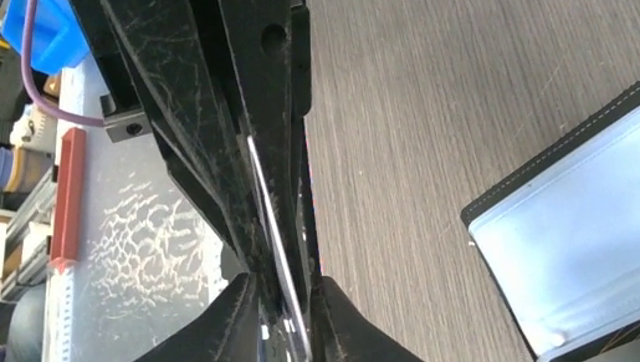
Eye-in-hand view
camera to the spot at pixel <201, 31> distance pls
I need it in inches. 5.7 in
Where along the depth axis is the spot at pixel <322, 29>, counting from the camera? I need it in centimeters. 42.0 cm
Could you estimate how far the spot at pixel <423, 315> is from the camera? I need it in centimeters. 29.6 cm
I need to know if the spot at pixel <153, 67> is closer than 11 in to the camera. Yes
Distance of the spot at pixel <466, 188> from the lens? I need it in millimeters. 295 mm
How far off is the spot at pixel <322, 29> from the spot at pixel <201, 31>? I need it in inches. 11.4 in
